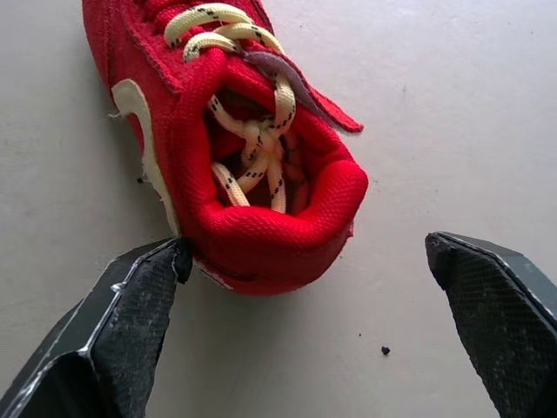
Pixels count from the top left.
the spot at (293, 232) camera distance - 3.4 in.
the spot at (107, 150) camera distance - 5.2 in.
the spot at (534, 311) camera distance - 2.4 in.
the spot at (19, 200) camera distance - 4.8 in.
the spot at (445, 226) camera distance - 6.1 in.
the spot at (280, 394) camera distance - 4.9 in.
